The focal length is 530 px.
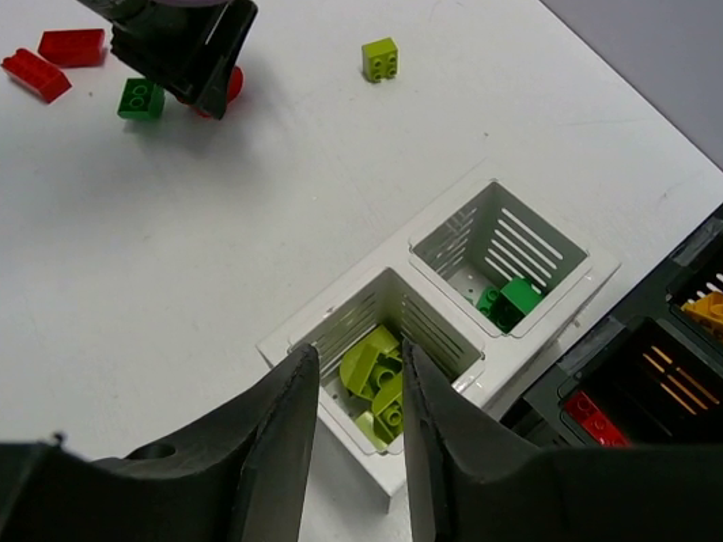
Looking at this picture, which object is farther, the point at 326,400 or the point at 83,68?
the point at 83,68

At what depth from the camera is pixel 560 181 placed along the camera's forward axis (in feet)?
1.61

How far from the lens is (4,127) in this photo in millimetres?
554

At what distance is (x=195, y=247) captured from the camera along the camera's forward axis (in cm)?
47.4

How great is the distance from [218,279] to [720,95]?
47.2cm

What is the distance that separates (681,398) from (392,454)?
18.3 cm

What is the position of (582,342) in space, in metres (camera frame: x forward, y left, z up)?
(0.280, -0.119, -0.039)

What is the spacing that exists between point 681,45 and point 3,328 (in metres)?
0.64

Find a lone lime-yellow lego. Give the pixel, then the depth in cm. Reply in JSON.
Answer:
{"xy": [381, 59], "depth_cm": 54.0}

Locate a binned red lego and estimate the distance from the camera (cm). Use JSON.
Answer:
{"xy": [597, 419], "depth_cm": 34.7}

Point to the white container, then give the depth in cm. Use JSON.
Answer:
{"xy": [455, 212], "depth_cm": 32.4}

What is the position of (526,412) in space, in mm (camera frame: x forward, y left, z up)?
(285, -91, -78)

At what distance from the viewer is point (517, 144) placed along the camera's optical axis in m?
0.52

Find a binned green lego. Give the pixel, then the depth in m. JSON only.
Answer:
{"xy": [511, 296], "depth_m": 0.358}

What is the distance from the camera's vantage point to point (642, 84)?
0.54 metres

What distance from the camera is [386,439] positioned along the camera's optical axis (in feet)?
1.06

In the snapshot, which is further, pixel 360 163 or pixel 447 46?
pixel 447 46

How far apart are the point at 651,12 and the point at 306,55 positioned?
342 millimetres

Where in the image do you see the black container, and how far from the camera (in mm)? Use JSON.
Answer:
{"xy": [688, 245], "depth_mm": 307}

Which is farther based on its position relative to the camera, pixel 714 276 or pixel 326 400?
pixel 714 276

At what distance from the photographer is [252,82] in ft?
1.87

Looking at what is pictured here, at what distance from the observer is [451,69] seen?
56.6 cm

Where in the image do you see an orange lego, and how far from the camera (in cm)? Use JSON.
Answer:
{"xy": [722, 317], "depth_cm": 33.2}
